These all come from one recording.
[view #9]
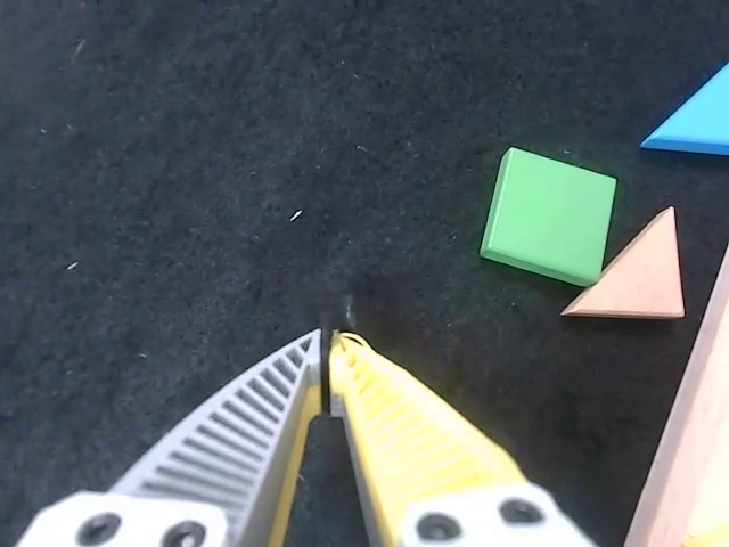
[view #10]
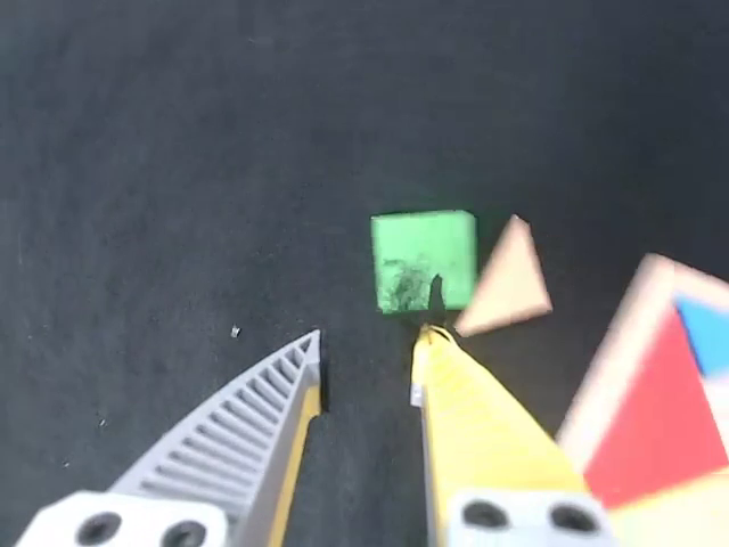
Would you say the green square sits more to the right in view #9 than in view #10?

yes

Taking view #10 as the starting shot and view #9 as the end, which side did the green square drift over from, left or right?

left

